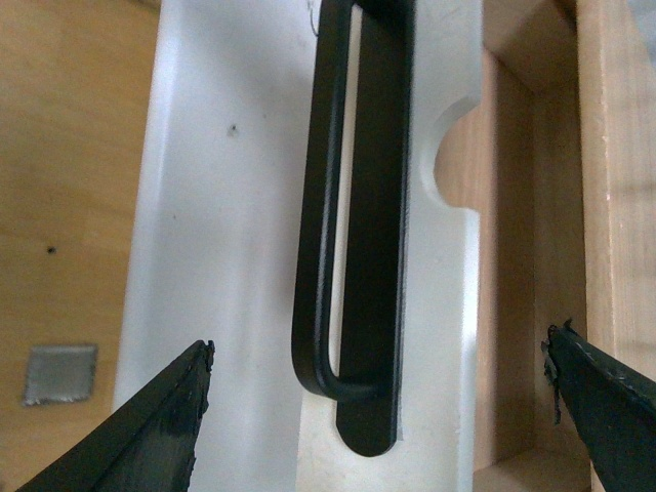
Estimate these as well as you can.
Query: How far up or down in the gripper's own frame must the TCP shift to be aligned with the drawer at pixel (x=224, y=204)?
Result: 5.1 centimeters down.
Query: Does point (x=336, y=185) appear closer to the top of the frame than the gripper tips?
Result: Yes.
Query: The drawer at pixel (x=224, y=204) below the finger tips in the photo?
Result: No.
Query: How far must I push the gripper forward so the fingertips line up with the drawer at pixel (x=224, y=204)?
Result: About 20.0 centimeters.
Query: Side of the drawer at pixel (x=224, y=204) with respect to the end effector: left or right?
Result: Left.
